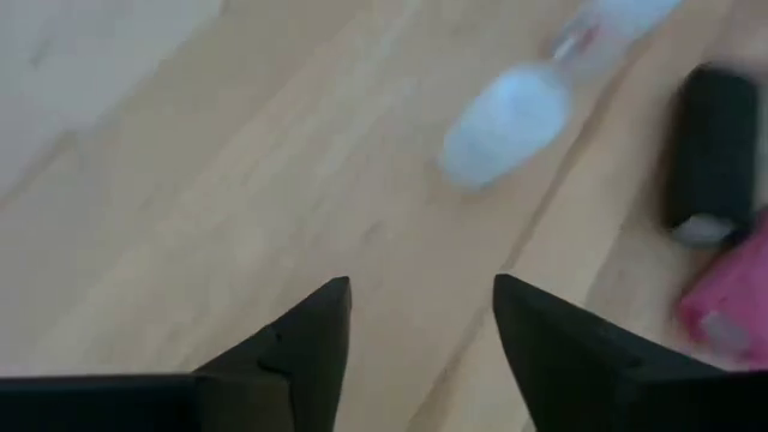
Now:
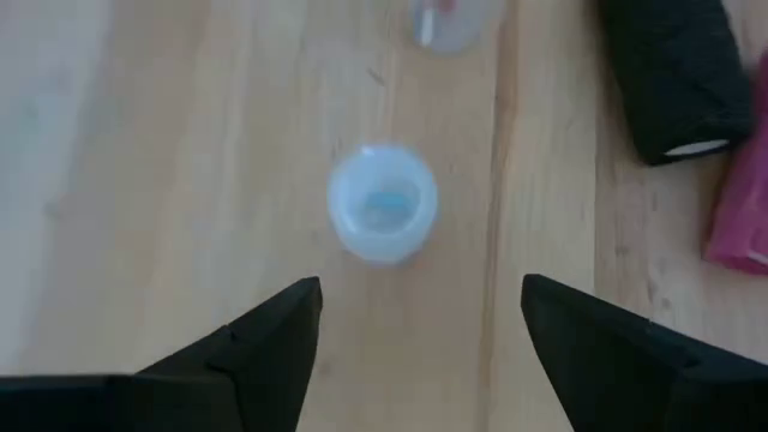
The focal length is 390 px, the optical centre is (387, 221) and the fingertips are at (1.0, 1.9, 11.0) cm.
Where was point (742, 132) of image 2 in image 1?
[745, 226]
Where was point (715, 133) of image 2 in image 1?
[729, 212]
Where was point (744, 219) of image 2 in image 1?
[718, 288]
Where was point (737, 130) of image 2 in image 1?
[742, 219]
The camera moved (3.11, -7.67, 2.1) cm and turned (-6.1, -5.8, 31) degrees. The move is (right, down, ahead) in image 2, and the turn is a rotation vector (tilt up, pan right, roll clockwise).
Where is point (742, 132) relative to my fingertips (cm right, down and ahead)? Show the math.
In image 1: (745, 226)
Lens distortion: small
With the camera's turn undone = (745, 226) rotated by (6.1, 5.8, -31) degrees = (768, -38)
Parallax in y = -38 - 132 = -170 px
Pixels from centre = -38 - 221 = -259 px
Depth = (focal length * move down - pixels from centre * move ahead) / parallax = (390 * (-7.67) - (-259) * 2.1) / (-170) = (-2991.3 - (-543.9)) / (-170) = -2447.4 / (-170) = 14.4 cm
Right of the camera: about 13.3 cm
Down from the camera: about -3.3 cm
Offset = (right, down, depth) - fingertips = (13.3, -3.3, 14.4) - (1.0, 1.9, 11.0) = (12.3, -5.2, 3.4) cm
Between the fingers? no
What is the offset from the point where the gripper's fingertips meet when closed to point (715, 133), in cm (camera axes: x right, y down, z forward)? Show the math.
In image 1: (729, 212)
Lens distortion: small
With the camera's turn undone = (729, 212) rotated by (6.1, 5.8, -31) degrees = (744, -42)
Parallax in y = -42 - 133 = -175 px
Pixels from centre = -42 - 221 = -263 px
Depth = (focal length * move down - pixels from centre * move ahead) / parallax = (390 * (-7.67) - (-263) * 2.1) / (-175) = (-2991.3 - (-552.3)) / (-175) = -2439 / (-175) = 13.9 cm
Right of the camera: about 11.9 cm
Down from the camera: about -3.2 cm
Offset = (right, down, depth) - fingertips = (11.9, -3.2, 13.9) - (1.0, 1.9, 11.0) = (10.9, -5.1, 2.9) cm
Between the fingers? no
